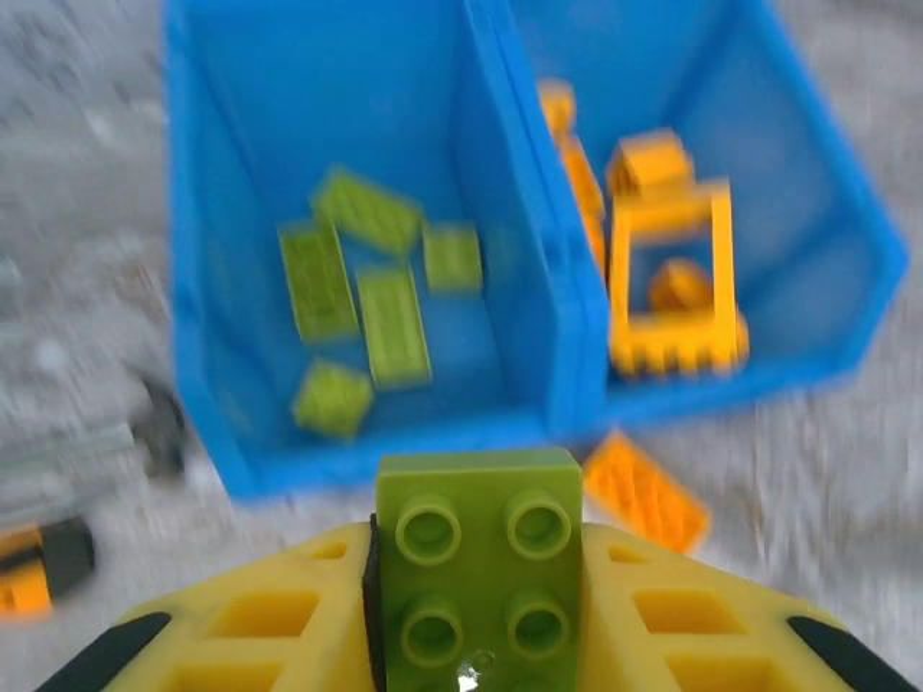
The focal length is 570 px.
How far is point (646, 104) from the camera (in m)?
0.390
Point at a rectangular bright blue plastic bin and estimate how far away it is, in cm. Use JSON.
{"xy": [392, 90], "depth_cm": 33.7}
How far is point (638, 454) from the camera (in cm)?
29.3
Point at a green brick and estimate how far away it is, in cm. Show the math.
Pixel: (312, 253)
Edge pixels: (289, 285), (347, 273)
Span in the image = √((347 - 289)² + (285 - 273)²) = 59 px
Real span ≈ 3.2 cm
Distance = focal length · real span / span in the image = 570 · 3.2 / 59 = 30.9 cm
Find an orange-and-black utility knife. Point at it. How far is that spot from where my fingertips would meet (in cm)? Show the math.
Where the fingertips would meet: pixel (476, 559), depth ≈ 9.3 cm
Orange-and-black utility knife: pixel (46, 561), depth ≈ 26.0 cm
Ahead = object depth - fingertip depth = 26.0 - 9.3 = 16.7 cm
Right of the fingertips ≈ -19.7 cm
Down from the fingertips ≈ 6.5 cm
Total distance = √(ahead² + right² + down²) = √(16.7² + (-19.7)² + 6.5²) = 26.6 cm
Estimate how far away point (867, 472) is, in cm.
32.4
